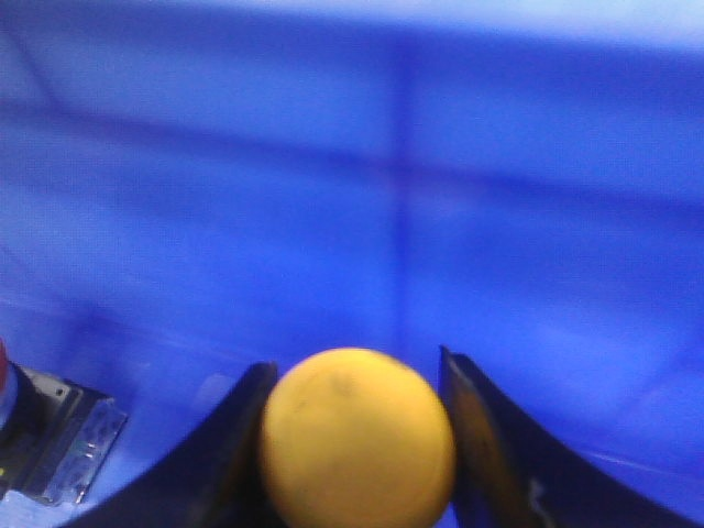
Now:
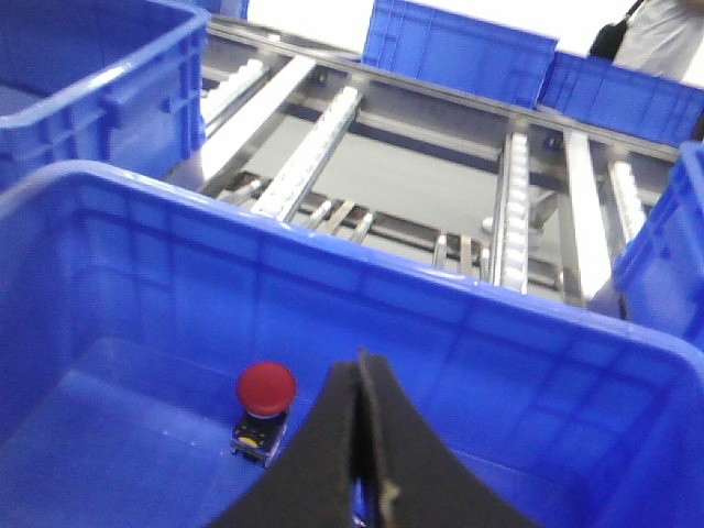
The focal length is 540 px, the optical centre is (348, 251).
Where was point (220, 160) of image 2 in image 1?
out of view
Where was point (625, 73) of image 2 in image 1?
out of view
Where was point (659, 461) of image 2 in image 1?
out of view
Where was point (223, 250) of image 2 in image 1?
out of view
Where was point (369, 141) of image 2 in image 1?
out of view
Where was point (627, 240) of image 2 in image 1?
out of view
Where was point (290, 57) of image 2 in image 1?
out of view
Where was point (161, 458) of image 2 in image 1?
out of view
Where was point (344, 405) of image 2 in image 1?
on the gripper
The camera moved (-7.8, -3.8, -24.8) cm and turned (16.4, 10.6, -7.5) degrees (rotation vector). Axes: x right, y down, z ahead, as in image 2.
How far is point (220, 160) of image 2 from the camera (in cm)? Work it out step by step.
In image 1: out of view, so can't triangulate
Estimated depth ~ 66.2 cm
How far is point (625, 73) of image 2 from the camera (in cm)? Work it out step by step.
In image 1: out of view, so can't triangulate
Estimated depth ~ 151.2 cm
